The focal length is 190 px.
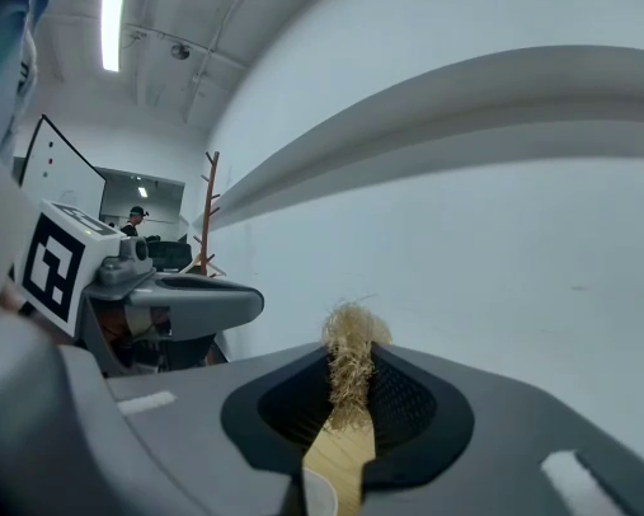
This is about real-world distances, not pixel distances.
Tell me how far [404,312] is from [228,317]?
1.409ft

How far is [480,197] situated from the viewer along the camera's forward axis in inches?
12.32

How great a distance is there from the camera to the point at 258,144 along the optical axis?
800 mm

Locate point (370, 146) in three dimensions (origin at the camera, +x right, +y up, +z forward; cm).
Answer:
(14.2, 34.7, 52.8)

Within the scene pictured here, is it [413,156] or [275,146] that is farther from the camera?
[275,146]

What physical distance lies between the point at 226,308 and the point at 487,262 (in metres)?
0.444

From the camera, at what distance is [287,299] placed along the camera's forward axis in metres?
0.843

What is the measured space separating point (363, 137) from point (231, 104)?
1921 millimetres

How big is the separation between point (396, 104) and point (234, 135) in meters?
1.283

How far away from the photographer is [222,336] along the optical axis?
170.6 centimetres

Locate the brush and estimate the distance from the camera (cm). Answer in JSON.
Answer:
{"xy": [353, 364], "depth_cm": 8.4}

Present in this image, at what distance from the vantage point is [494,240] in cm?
29.6

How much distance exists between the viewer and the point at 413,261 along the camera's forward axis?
1.428 ft

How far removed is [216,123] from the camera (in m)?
2.150

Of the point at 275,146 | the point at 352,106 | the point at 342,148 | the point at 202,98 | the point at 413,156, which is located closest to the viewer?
the point at 352,106

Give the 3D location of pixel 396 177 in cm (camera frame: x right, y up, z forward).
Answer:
(19.9, 22.0, 46.6)

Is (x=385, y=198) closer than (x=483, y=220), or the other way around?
(x=483, y=220)

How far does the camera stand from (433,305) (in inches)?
15.54
